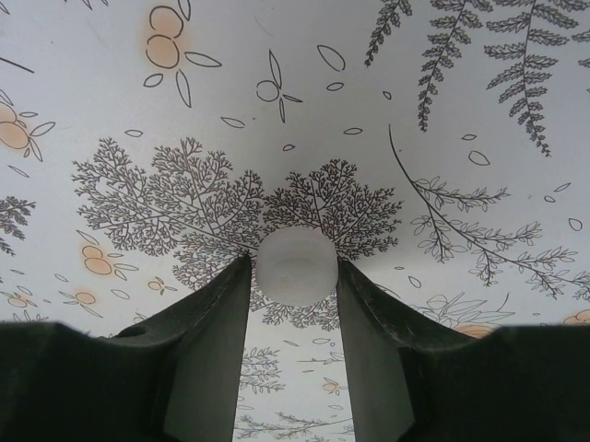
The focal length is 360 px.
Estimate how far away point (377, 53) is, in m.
0.102
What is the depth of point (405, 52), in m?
0.102
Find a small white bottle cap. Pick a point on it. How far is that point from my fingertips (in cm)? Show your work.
Where the fingertips would meet: at (292, 266), depth ≈ 14.9 cm
Small white bottle cap: at (295, 264), depth ≈ 13.4 cm
Ahead = object depth - fingertip depth = 13.4 - 14.9 = -1.5 cm
Right of the fingertips ≈ 0.1 cm
Down from the fingertips ≈ -0.2 cm
Total distance = √(ahead² + right² + down²) = √((-1.5)² + 0.1² + (-0.2)²) = 1.5 cm
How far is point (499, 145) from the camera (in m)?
0.118
